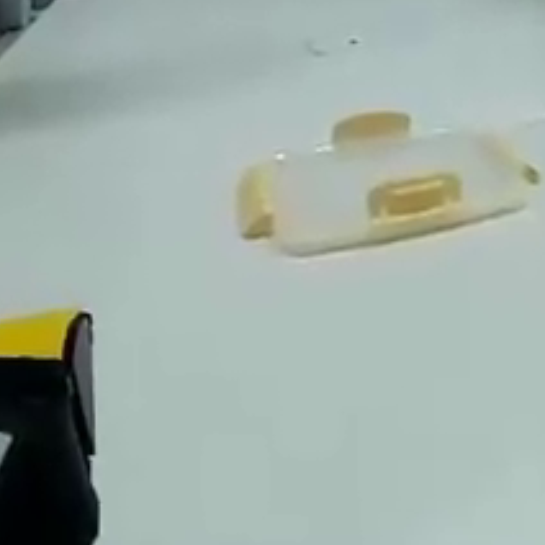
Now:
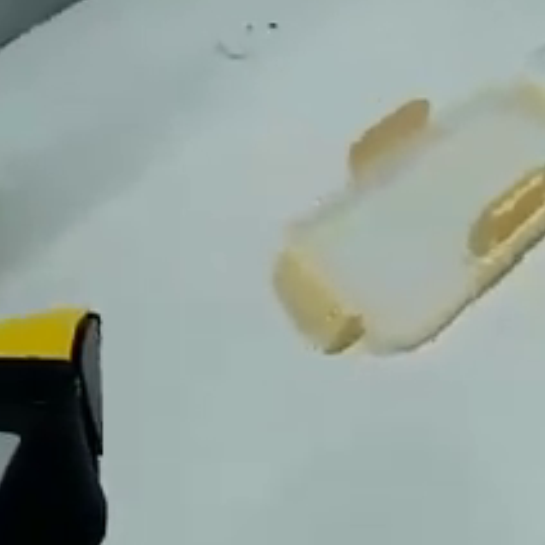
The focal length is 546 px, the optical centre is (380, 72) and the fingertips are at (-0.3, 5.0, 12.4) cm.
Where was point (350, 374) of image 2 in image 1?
[247, 252]
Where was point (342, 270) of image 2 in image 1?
[278, 191]
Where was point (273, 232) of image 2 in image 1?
[259, 161]
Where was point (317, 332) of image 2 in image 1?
[242, 222]
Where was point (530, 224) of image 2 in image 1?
[421, 213]
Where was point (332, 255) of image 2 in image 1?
[278, 181]
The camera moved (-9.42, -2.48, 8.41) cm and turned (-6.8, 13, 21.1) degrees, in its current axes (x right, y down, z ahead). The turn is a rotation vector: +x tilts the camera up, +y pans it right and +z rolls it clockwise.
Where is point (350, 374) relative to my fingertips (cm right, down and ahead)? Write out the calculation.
Same point in image 1: (247, 252)
Lens distortion: large, but it has little effect on this depth
Without the rotation = (247, 252) rotated by (6.8, -13, -21.1) degrees = (184, 253)
Disparity in x = 184 - 350 = -166 px
Pixels from centre = 184 - 380 = -196 px
Depth = (focal length · move right - pixels from centre · move ahead) / disparity = (546 · (-9.42) - (-196) · 8.41) / (-166) = (-5143.32 - (-1648.36)) / (-166) = -3494.96 / (-166) = 21.1 cm
Right of the camera ≈ -1.3 cm
Down from the camera ≈ 13.2 cm
Offset = (right, down, depth) - fingertips = (-1.3, 13.2, 21.1) - (-0.3, 5.0, 12.4) = (-1.0, 8.2, 8.7) cm
Between the fingers? no
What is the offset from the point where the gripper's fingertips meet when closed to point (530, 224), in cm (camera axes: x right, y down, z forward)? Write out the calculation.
Same point in image 1: (421, 213)
Lens distortion: large, but it has little effect on this depth
Without the rotation = (421, 213) rotated by (6.8, -13, -21.1) degrees = (335, 146)
Disparity in x = 335 - 530 = -195 px
Pixels from centre = 335 - 380 = -45 px
Depth = (focal length · move right - pixels from centre · move ahead) / disparity = (546 · (-9.42) - (-45) · 8.41) / (-195) = (-5143.32 - (-378.45)) / (-195) = -4764.87 / (-195) = 24.4 cm
Right of the camera ≈ 7.1 cm
Down from the camera ≈ 7.2 cm
Offset = (right, down, depth) - fingertips = (7.1, 7.2, 24.4) - (-0.3, 5.0, 12.4) = (7.4, 2.2, 12.0) cm
Between the fingers? no
